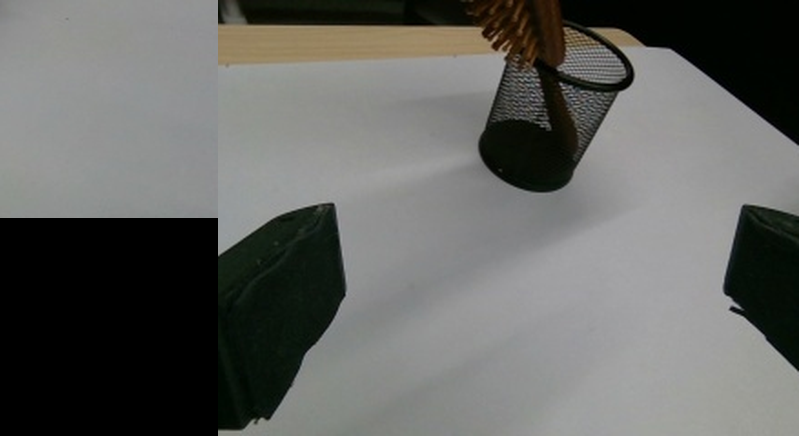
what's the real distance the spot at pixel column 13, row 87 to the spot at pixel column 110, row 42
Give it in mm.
Around 83 mm
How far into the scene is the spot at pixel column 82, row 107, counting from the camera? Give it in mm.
Around 255 mm
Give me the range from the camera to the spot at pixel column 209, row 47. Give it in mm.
Around 295 mm
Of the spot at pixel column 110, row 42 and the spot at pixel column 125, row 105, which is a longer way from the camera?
The spot at pixel column 110, row 42
